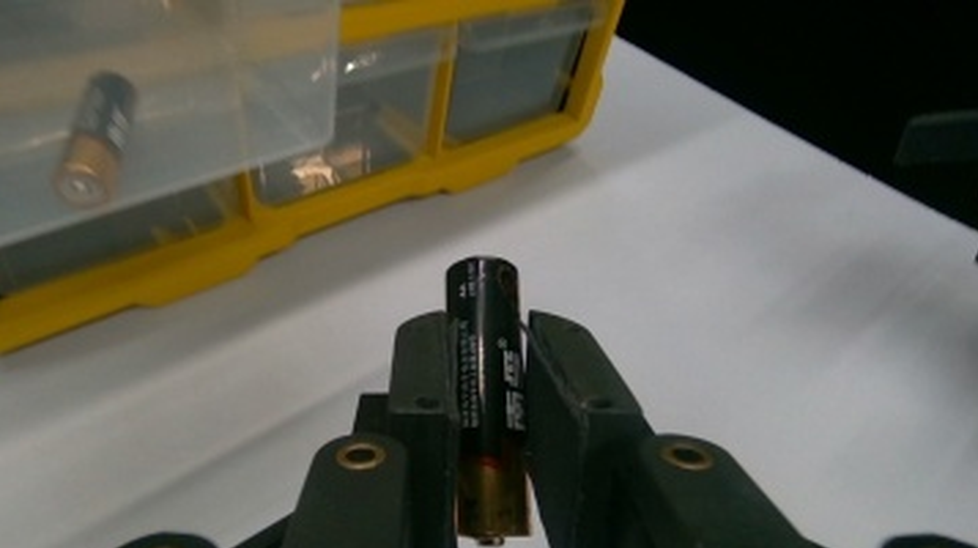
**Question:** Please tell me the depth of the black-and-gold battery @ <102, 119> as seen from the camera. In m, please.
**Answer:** 0.145 m.

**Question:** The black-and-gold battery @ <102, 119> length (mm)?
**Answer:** around 35 mm

